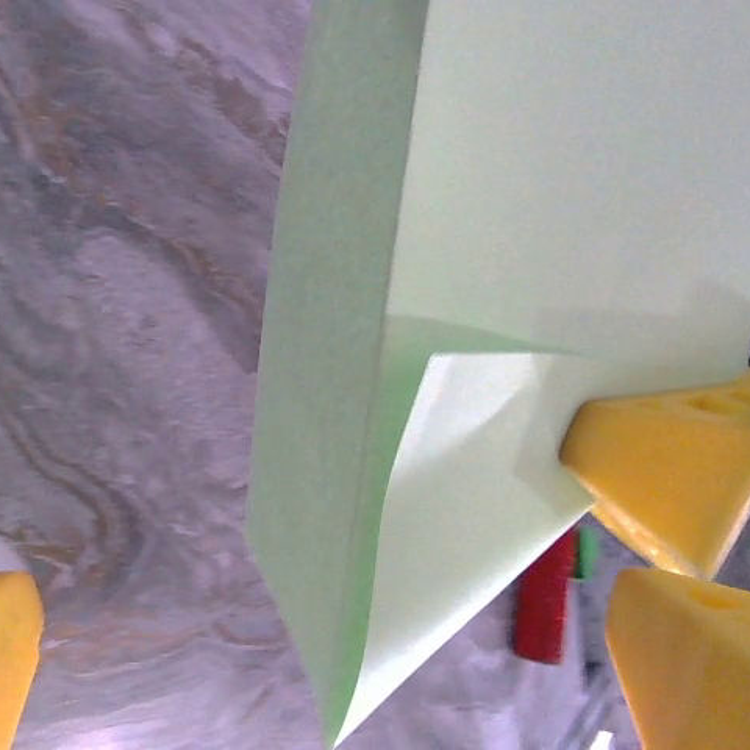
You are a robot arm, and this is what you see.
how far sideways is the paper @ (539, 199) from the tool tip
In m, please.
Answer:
0.040 meters to the right
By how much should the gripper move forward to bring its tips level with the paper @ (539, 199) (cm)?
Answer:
4.8 centimeters
